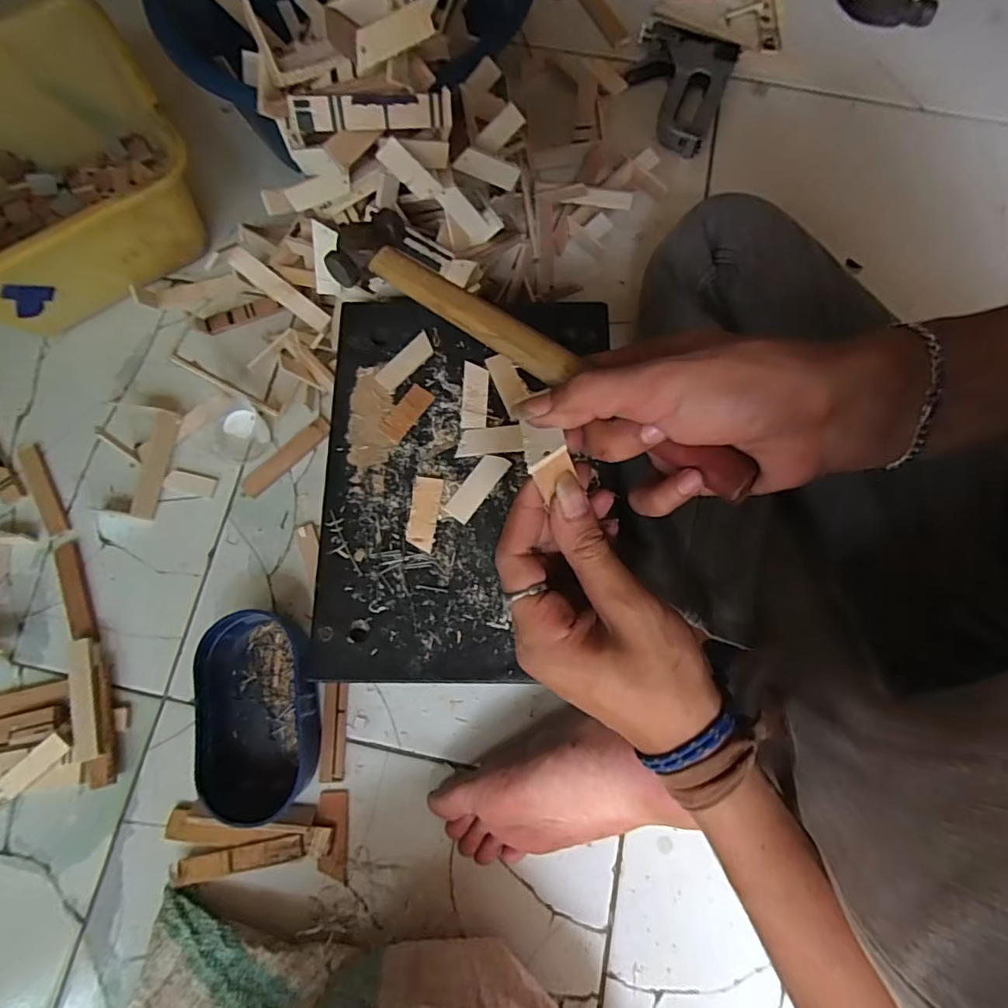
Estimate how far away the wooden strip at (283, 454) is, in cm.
52.8
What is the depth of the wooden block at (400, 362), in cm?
40.9
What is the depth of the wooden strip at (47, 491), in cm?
52.3
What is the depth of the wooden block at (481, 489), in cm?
38.5
